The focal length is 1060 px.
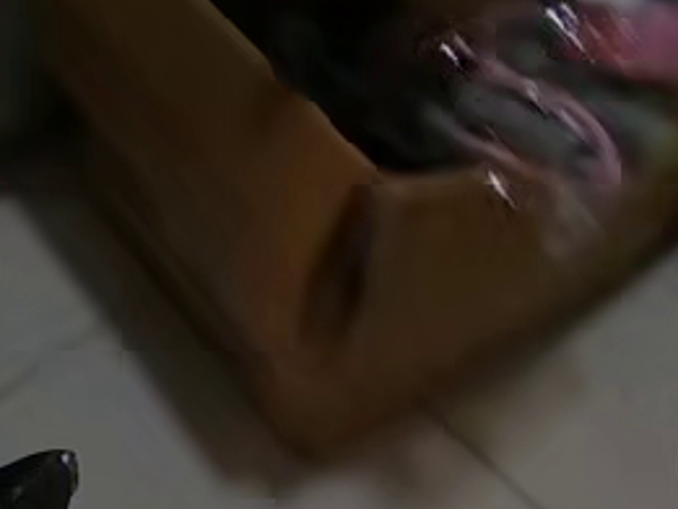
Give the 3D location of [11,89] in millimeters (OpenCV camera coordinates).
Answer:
(-287, -145, 917)

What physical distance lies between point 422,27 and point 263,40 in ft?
0.379

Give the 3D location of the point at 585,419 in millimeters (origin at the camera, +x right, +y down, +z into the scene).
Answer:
(222, 149, 951)

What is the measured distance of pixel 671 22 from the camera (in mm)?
632

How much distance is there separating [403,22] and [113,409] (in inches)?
17.05

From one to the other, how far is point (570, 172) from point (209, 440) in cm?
43.0

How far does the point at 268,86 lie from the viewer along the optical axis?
654mm

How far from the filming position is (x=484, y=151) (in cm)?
64.2

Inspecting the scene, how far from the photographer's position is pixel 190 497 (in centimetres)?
86.5

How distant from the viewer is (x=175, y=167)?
30.24 inches

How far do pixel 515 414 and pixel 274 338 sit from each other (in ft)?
0.956

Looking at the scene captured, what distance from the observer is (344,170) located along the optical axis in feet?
2.031

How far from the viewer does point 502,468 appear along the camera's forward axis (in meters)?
0.913

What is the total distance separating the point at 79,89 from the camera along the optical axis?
0.855 meters

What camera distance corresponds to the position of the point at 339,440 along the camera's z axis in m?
0.891

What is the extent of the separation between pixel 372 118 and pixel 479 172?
4.06 inches

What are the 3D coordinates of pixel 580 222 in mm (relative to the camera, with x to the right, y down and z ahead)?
(137, -18, 606)
